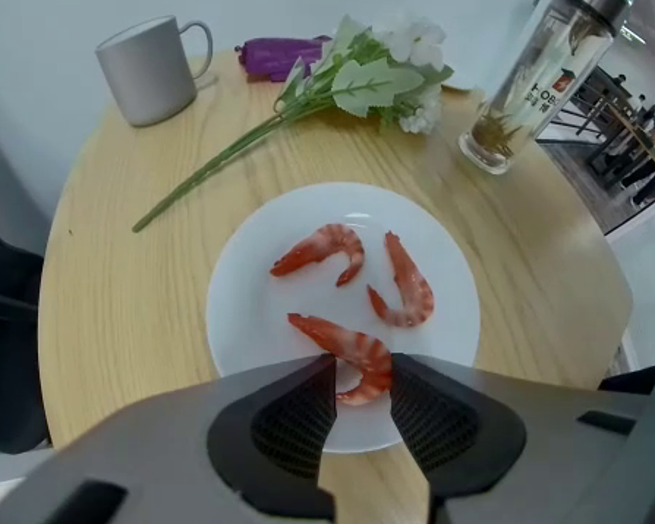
Q1. The white plate near (241, 278) is how far from the camera?
Options: 65 mm | 124 mm
A1. 124 mm

Q2. is pixel (257, 223) behind pixel (232, 157) depth-wise
Options: Yes | No
A2. No

Q3. please estimate depth for pixel (564, 293)
Options: 199 mm | 297 mm | 133 mm
A3. 133 mm

Q4. What depth would a depth sensor at the camera report for pixel (384, 135)?
Options: 115 mm | 300 mm | 185 mm | 485 mm
A4. 185 mm

Q5. Which of these is closer to the viewer: pixel (554, 286) or pixel (230, 114)?
Options: pixel (230, 114) | pixel (554, 286)
A5. pixel (554, 286)

Q6. Calculate the distance from the white plate near (241, 278) to pixel (384, 135).
Options: 317 mm | 176 mm
A6. 176 mm

